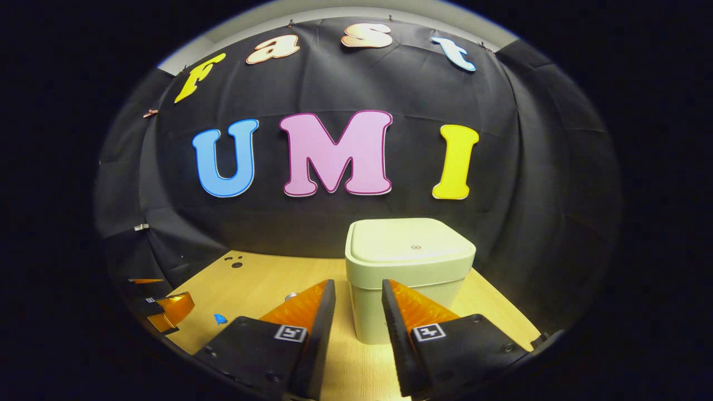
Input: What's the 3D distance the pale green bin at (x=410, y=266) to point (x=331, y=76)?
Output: It's about 60 centimeters.
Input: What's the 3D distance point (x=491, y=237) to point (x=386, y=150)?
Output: It's about 65 centimeters.
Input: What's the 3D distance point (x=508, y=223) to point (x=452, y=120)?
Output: It's about 55 centimeters.
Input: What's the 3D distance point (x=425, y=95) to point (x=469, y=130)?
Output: It's about 20 centimeters.
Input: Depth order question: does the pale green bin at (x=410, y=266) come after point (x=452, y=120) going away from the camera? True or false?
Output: false
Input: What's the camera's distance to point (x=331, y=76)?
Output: Around 42 centimeters.
